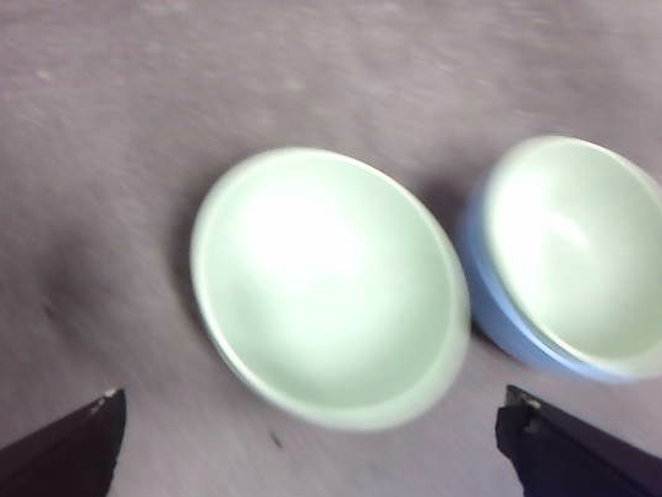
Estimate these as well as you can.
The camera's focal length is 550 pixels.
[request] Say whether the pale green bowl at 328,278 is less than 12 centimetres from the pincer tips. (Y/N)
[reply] N
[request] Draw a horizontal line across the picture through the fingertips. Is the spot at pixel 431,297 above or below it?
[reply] above
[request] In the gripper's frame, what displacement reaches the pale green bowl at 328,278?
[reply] 0.8 centimetres right, 3.0 centimetres down, 18.4 centimetres forward
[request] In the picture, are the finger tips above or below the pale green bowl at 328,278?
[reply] below
